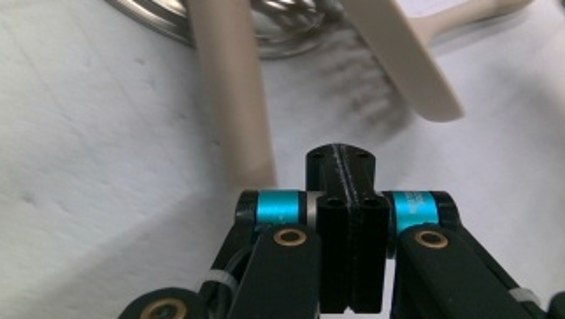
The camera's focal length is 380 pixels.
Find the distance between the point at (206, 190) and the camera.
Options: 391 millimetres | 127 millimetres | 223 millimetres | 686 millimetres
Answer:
127 millimetres
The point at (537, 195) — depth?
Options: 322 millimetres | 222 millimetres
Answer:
222 millimetres
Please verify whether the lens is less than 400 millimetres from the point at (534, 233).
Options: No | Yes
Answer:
Yes
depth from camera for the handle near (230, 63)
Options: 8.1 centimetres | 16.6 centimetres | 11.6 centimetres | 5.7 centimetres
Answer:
11.6 centimetres
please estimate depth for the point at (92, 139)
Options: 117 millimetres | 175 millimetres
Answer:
117 millimetres
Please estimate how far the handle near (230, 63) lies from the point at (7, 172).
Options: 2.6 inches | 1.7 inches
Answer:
2.6 inches
